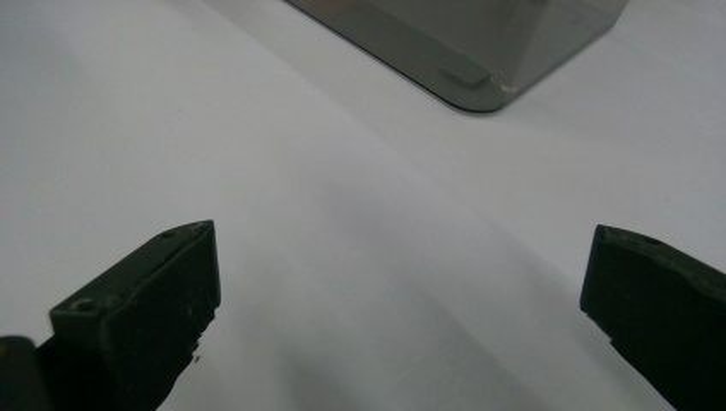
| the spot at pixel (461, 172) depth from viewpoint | 163 millimeters |
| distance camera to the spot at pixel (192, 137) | 170 millimeters |
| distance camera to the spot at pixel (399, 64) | 207 millimeters |
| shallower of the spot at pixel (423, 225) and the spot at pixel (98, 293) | the spot at pixel (98, 293) |
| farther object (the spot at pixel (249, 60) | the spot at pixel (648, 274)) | the spot at pixel (249, 60) |
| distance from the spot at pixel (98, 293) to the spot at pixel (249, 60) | 175 millimeters |
